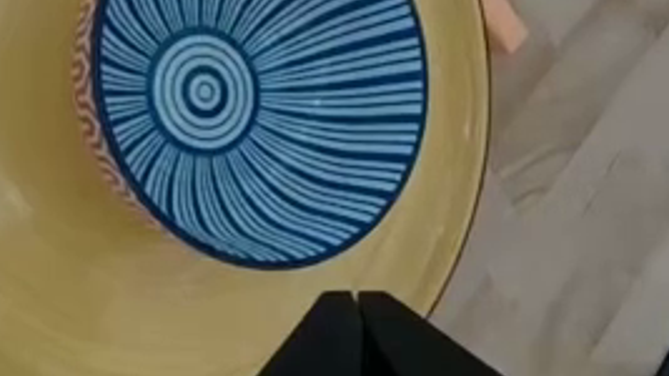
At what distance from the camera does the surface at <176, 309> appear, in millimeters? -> 290 millimeters
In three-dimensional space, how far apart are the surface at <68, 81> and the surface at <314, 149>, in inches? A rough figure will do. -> 3 inches
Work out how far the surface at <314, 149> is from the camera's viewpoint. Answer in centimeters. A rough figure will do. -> 29 centimeters
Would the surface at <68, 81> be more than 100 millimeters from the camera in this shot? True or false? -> true
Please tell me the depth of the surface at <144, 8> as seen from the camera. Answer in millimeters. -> 271 millimeters
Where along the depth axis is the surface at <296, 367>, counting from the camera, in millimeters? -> 81 millimeters
